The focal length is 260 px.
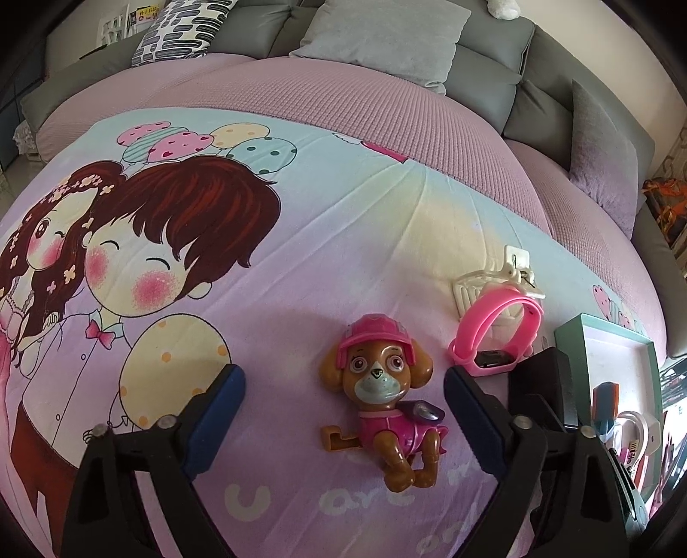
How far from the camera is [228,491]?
8.4 centimetres

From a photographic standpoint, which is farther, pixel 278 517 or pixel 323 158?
pixel 323 158

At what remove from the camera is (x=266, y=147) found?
19.6 centimetres

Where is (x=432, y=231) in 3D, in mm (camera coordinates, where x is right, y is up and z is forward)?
(66, 47, 183)

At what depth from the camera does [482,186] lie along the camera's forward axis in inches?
11.17

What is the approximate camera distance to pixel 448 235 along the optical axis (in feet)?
0.608

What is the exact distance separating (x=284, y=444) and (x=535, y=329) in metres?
0.154

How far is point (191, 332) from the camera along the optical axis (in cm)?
11.5

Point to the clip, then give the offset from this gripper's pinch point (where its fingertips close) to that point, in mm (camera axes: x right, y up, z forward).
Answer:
[498,279], offset (91, 44, 4)

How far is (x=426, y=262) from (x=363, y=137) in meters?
0.188

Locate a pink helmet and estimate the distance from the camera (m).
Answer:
(375, 329), 0.110 m

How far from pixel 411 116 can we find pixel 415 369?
0.369m

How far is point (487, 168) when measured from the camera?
300 mm

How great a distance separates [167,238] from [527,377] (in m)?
0.232

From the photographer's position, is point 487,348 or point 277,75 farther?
point 277,75

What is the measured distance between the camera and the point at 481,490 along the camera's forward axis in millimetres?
102

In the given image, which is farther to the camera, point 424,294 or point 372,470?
point 424,294

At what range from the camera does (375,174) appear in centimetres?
20.4

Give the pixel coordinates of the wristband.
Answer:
(494, 326)

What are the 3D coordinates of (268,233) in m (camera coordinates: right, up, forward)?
(-0.044, 0.037, 0.150)
